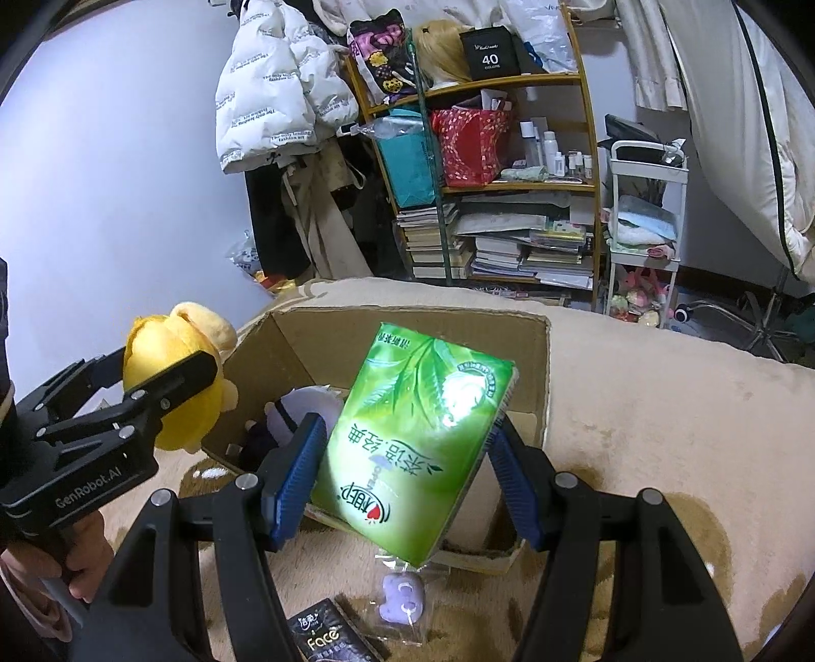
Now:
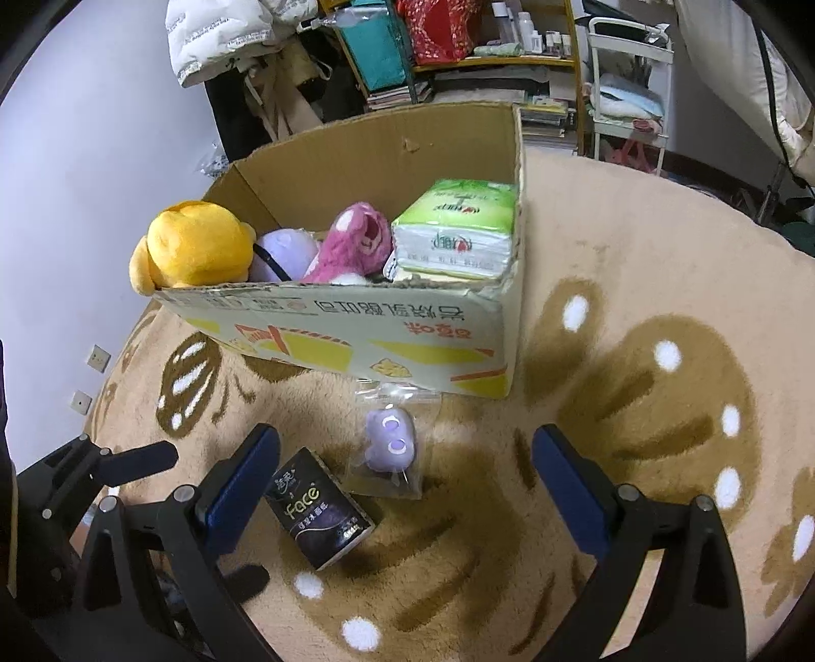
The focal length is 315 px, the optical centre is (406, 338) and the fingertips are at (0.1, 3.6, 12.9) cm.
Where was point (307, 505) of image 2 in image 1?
[327, 642]
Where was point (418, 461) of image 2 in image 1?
[426, 617]
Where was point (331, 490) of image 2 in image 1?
[349, 634]
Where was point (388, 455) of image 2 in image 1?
[400, 613]
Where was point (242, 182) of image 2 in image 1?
[278, 332]
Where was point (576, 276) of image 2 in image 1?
[581, 463]
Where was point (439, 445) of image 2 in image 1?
[444, 607]
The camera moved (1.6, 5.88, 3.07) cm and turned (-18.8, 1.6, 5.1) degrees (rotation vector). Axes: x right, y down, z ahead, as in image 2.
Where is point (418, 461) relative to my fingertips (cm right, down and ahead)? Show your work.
Same point in image 1: (426, 617)
Lens distortion: too large to triangulate
Depth by eye ≈ 17.3 cm
Right of the camera ≈ 0.7 cm
Down from the camera ≈ 7.2 cm
Offset = (right, down, depth) - fingertips = (0.7, 7.2, 17.3) - (0.1, 3.6, 12.9) = (0.6, 3.6, 4.4) cm
Between the fingers? no
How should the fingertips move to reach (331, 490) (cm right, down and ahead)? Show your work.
Same point in image 1: (349, 634)
Lens distortion: significant, but it mostly cancels in the depth
Without the rotation = (349, 634) rotated by (18.8, -1.6, -5.1) degrees = (370, 485)
Shift in x = 370 - 331 = 39 px
Pixels from centre = 370 - 406 = -36 px
Depth = (focal length · move right - pixels from centre · move ahead) / shift = (315 · 1.6 - (-36) · 3.07) / 39 = (504 - (-110.52)) / 39 = 614.52 / 39 = 15.8 cm
Right of the camera ≈ -4.2 cm
Down from the camera ≈ 8.5 cm
Offset = (right, down, depth) - fingertips = (-4.2, 8.5, 15.8) - (0.1, 3.6, 12.9) = (-4.3, 4.9, 2.9) cm
Between the fingers? no
